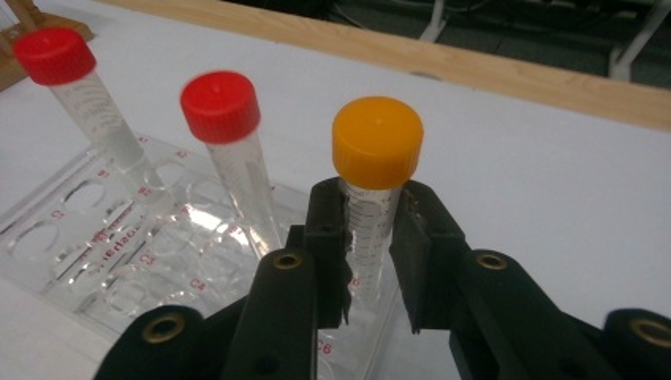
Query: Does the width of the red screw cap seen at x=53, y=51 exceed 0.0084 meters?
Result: Yep
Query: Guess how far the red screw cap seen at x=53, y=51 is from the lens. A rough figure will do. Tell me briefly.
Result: I'd estimate 0.11 meters.
